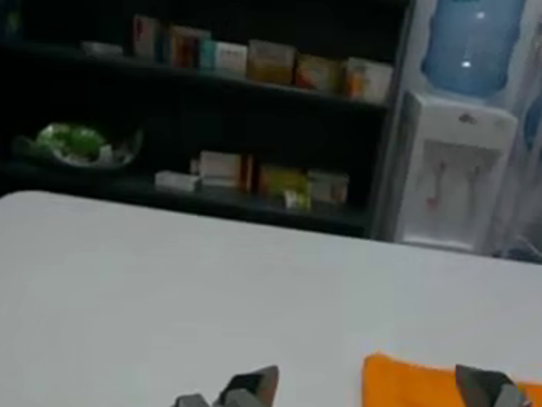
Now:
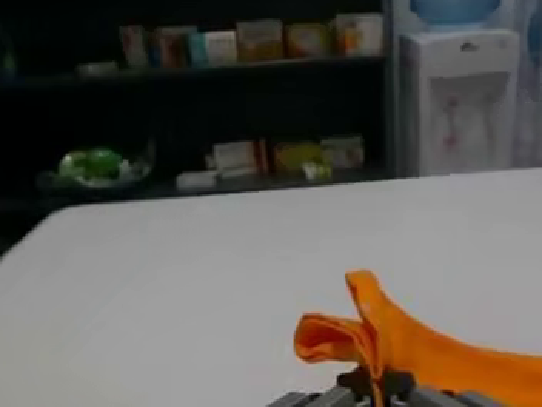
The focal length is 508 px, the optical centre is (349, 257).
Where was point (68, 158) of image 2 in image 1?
[50, 128]
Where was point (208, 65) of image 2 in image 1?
[214, 73]
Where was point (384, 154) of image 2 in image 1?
[366, 200]
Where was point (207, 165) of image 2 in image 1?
[190, 169]
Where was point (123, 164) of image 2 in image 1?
[106, 148]
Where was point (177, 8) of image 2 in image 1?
[198, 12]
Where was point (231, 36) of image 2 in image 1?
[243, 51]
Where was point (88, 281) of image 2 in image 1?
[23, 278]
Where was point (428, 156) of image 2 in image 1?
[409, 211]
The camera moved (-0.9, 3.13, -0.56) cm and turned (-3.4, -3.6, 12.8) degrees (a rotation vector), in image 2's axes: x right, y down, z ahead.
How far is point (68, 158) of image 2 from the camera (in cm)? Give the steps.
In image 1: (50, 128)
Lens distortion: small
With the camera's turn undone = (50, 128) rotated by (3.4, 3.6, -12.8) degrees = (64, 166)
Shift in y = 166 - 158 = 8 px, too small to triangulate
Depth ≈ 160.2 cm
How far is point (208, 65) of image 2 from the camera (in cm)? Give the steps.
In image 1: (214, 73)
Lens distortion: small
With the camera's turn undone = (214, 73) rotated by (3.4, 3.6, -12.8) degrees = (204, 73)
Shift in y = 73 - 65 = 8 px, too small to triangulate
Depth ≈ 156.0 cm
